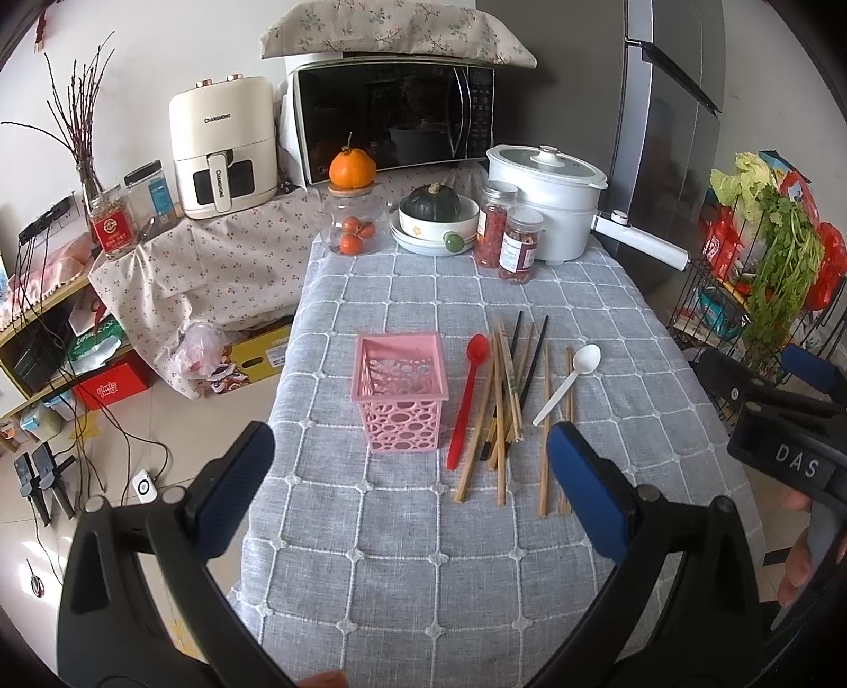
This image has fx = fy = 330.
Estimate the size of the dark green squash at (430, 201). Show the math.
Physical size ≈ 9.9 cm
Endpoints: (405, 198), (460, 205)
Size in the image = √((460 − 405)² + (205 − 198)²) = 55 px
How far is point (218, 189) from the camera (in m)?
0.481
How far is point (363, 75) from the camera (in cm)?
46.6
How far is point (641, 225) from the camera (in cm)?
65.9
